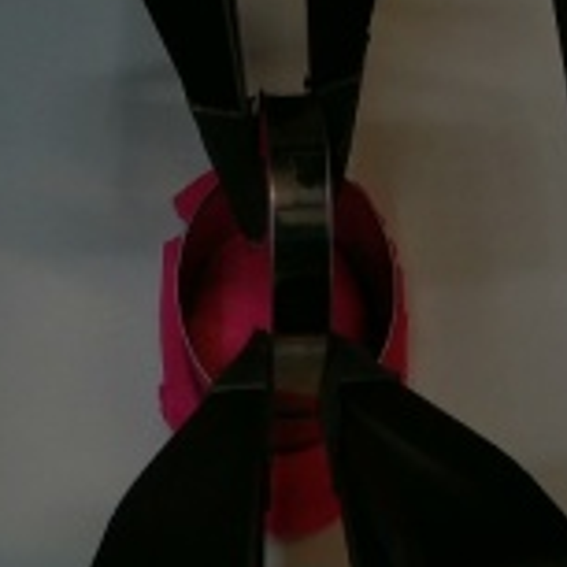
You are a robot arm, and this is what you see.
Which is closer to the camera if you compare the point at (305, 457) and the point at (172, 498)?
the point at (172, 498)
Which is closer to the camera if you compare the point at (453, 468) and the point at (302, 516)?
the point at (453, 468)
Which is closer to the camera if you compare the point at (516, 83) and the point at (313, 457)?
the point at (313, 457)
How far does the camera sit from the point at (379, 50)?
0.156 m
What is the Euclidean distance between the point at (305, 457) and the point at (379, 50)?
0.083 m
